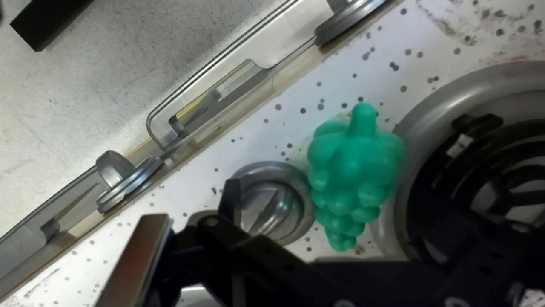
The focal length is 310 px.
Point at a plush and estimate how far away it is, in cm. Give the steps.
Pixel: (353, 170)
Endpoints: (310, 143), (384, 202)
Apparent span = √((384 - 310)² + (202 - 143)²) = 95 px
Real span ≈ 4.1 cm
Distance from the camera = focal length · real span / apparent span = 310 · 4.1 / 95 = 13.4 cm
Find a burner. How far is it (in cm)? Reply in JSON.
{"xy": [506, 179], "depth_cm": 14.2}
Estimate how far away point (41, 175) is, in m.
0.815
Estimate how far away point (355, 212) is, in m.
0.141
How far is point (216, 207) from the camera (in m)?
0.177
